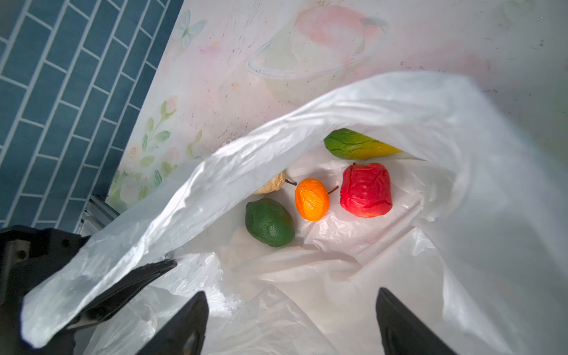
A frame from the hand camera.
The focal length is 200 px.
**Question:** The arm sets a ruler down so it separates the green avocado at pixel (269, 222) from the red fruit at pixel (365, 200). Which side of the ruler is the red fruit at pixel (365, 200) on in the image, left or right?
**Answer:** Right.

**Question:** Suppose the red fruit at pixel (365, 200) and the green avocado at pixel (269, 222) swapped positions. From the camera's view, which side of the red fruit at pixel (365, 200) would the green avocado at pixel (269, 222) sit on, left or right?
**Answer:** Right.

